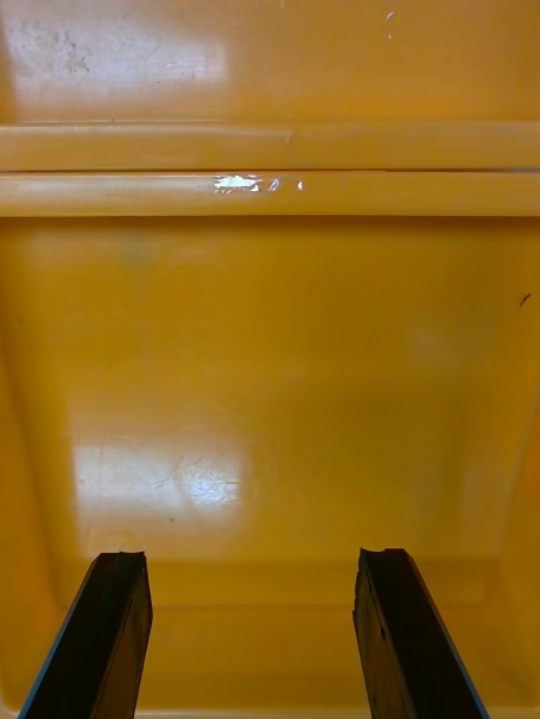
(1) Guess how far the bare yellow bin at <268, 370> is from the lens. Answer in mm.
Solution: Depth: 259 millimetres.
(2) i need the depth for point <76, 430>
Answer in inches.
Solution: It's roughly 10.6 inches from the lens.
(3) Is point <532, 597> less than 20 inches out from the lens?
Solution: yes
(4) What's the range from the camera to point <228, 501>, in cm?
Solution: 29.1 centimetres.
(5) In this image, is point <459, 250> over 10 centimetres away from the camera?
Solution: yes
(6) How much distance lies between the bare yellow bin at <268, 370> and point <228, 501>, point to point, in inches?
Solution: Roughly 3.6 inches.
